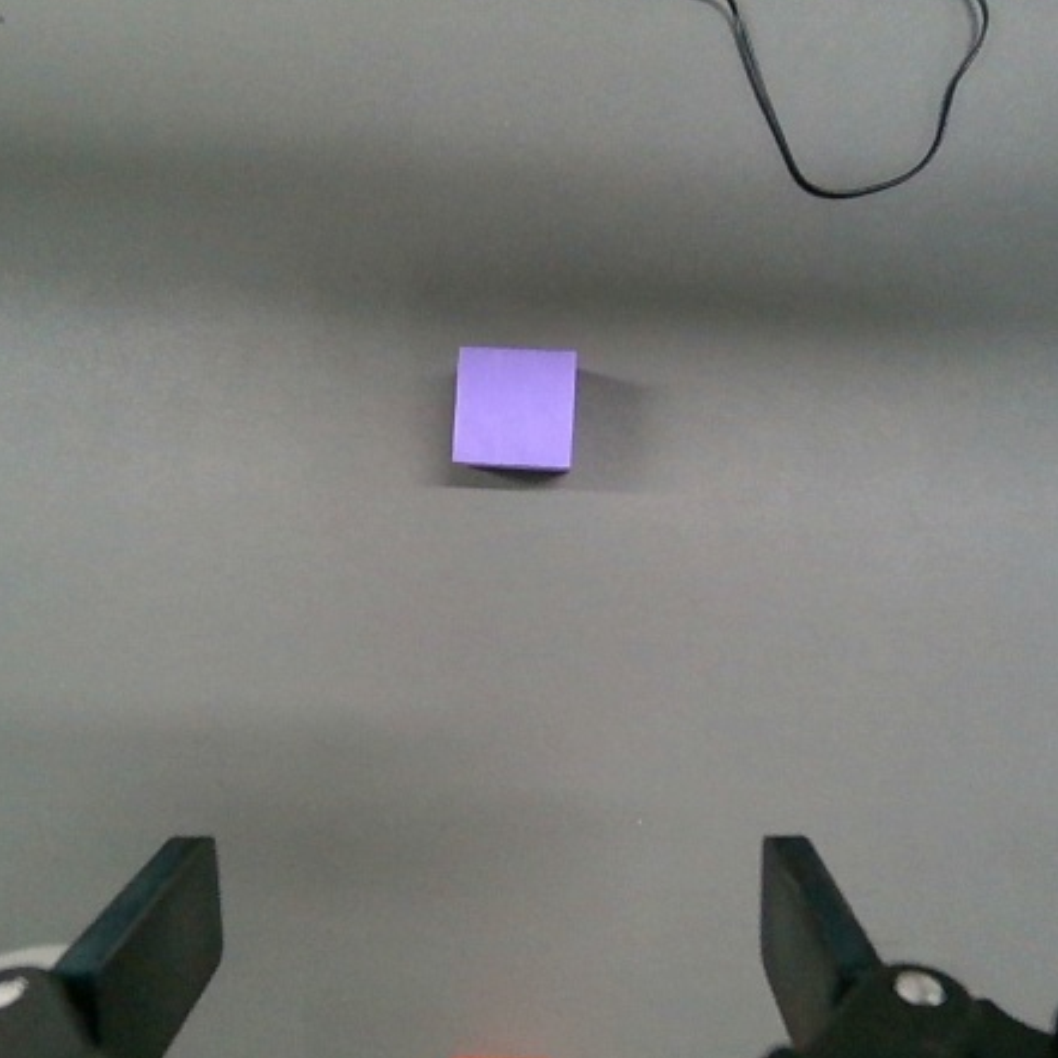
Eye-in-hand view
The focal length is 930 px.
Input: Would a 0.13 meters slot accommodate the purple block widthwise? Answer in JSON.
Output: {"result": true}
Input: Estimate depth: the purple block. I need it in meters. Answer in JSON.
Output: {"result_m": 0.470}
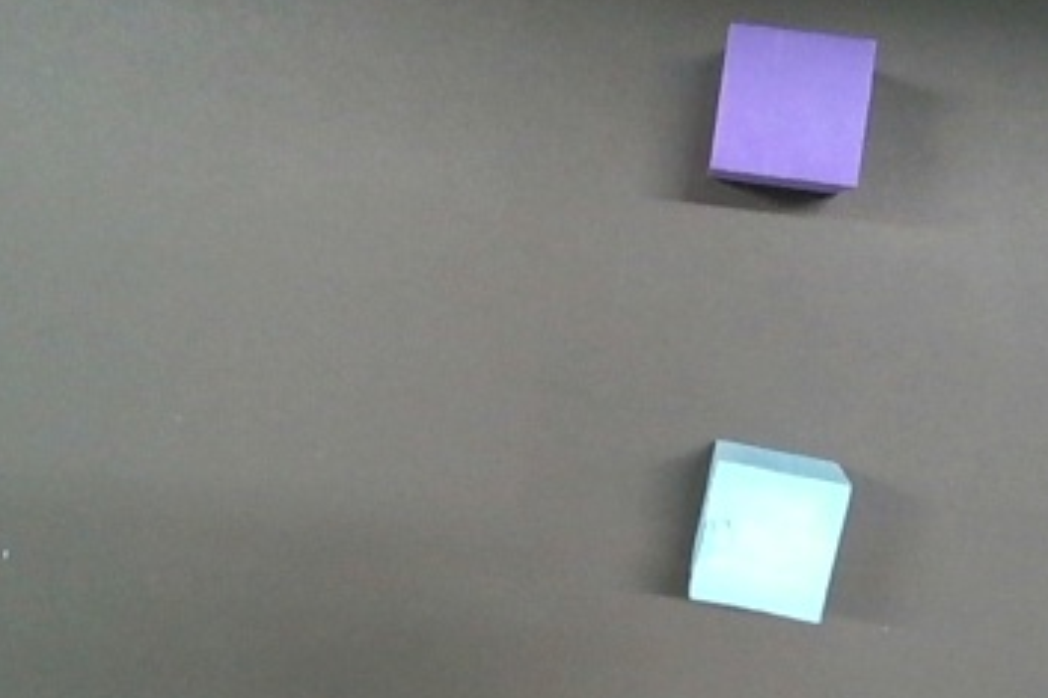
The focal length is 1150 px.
Input: Estimate depth: the blue block near [767, 542]. I need it in meters. Answer in JSON.
Output: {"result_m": 0.487}
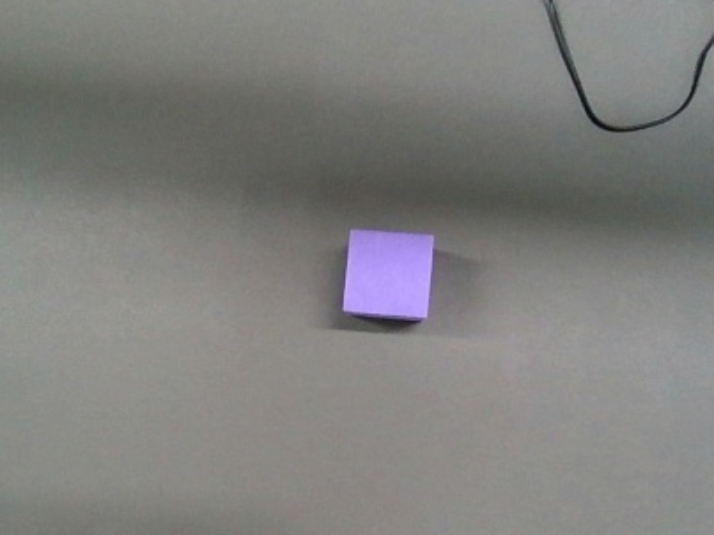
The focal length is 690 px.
Input: Estimate depth: the purple block. I need it in meters. Answer in JSON.
Output: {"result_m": 0.487}
